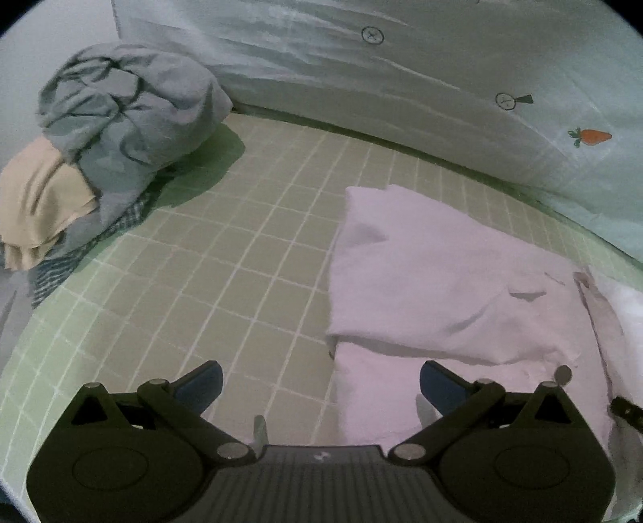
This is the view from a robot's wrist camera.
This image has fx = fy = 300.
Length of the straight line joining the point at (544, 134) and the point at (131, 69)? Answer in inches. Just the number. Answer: 20.9
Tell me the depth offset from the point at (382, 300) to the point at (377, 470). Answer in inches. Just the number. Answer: -6.1
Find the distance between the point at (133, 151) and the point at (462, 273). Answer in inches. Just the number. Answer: 13.6
